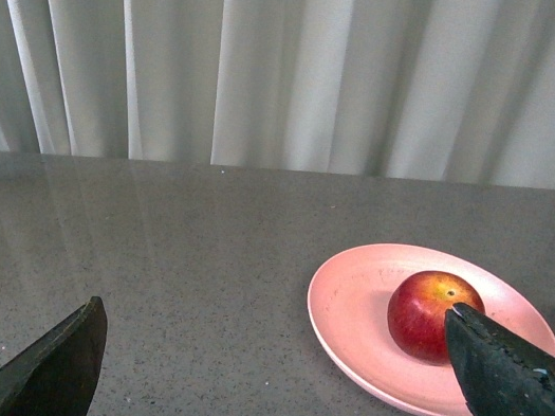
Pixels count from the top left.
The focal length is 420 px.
How far are you from the apple? Measure from the fingertips. Answer in inches. Answer in a sentence.
The separation between the fingertips and the apple measures 11.9 inches.
How far away along the pointing direction is the plate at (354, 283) from the gripper fingertips in inches? Answer in a sentence.
To be level with the plate, the gripper must still advance 11.8 inches.
Which way is the plate from the fingertips, left or right, and how far in inches? Answer in a sentence.
Compared with the fingertips, the plate sits off to the side by 5.0 inches right.
